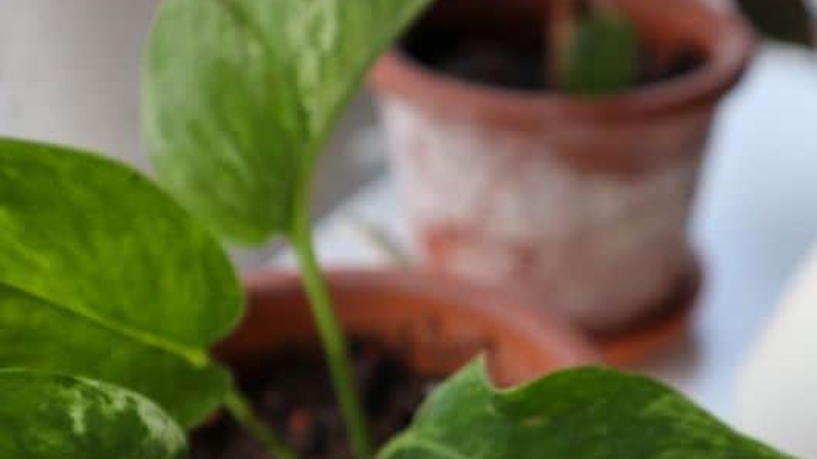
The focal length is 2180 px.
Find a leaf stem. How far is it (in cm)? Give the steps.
Position in the image: (333, 340)
Edge pixels: (299, 210), (367, 458)
Size in the image = √((367 − 299)² + (458 − 210)²) = 257 px
Real size ≈ 5.6 cm
Distance from the camera = focal length × real size / size in the image = 2180 × 5.6 / 257 = 47.5 cm
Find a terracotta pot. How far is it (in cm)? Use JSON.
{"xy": [429, 350], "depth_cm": 52.1}
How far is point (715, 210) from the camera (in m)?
0.719
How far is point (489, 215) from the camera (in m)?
0.610
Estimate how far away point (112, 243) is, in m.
0.416
